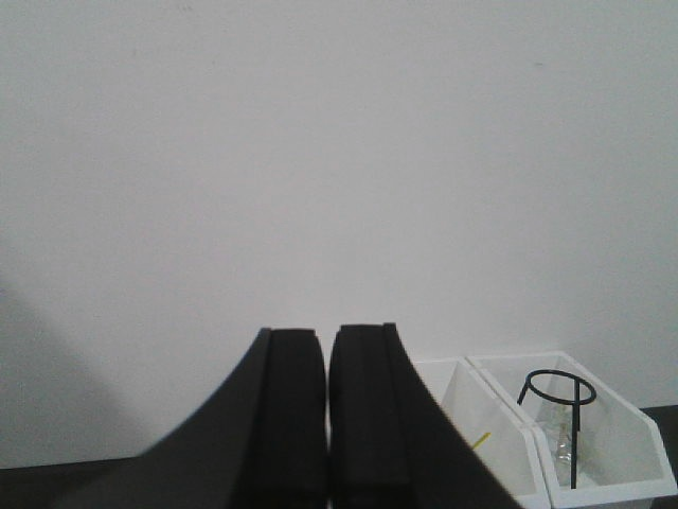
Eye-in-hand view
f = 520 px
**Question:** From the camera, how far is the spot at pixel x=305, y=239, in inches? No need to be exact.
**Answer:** It's roughly 27 in from the lens.

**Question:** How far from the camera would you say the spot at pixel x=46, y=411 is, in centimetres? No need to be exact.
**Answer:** Roughly 67 cm from the viewpoint.

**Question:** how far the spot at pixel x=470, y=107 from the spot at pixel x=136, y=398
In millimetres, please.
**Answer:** About 583 mm, straight-line.

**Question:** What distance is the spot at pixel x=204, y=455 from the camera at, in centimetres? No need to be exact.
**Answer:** Maybe 7 cm.

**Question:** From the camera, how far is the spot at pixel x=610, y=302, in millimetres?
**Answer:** I'd say 785 mm.

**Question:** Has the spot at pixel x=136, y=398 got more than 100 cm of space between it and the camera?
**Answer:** no

